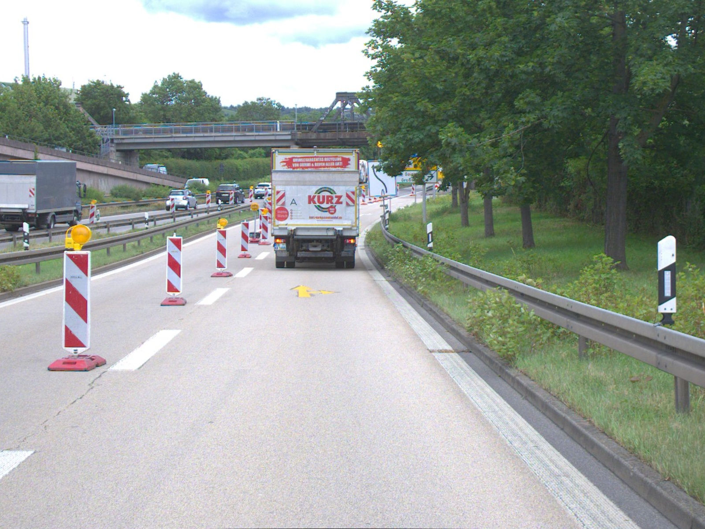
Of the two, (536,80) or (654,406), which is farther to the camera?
(536,80)

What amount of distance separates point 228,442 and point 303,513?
2772mm

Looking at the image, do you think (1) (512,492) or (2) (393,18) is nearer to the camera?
(1) (512,492)

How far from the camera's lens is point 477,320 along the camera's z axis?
816 inches

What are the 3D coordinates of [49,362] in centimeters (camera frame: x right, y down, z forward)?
(-340, 110, 1692)

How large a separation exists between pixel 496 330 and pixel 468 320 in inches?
129

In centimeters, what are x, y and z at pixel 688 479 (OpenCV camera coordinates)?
(186, 118, 839)

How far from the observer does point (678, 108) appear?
98.7ft

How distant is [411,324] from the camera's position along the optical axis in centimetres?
2335

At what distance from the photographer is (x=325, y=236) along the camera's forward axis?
43.1 metres

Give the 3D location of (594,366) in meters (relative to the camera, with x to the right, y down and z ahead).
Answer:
(2.27, 0.95, 14.19)

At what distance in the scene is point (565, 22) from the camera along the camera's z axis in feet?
88.3

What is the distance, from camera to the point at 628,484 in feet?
30.7

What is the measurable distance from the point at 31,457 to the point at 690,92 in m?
22.3

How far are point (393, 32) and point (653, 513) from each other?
36594 mm

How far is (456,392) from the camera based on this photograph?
1444 cm

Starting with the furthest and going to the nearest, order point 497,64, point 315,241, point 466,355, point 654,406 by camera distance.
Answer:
point 315,241 → point 497,64 → point 466,355 → point 654,406

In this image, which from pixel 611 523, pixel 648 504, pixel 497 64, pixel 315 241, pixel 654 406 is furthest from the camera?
pixel 315 241

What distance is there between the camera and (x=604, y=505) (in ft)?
28.4

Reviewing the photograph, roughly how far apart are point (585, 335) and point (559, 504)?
19.5 ft

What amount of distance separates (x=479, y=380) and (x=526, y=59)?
48.9 ft

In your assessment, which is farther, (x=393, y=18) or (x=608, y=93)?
(x=393, y=18)

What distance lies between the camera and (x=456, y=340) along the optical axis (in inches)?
802
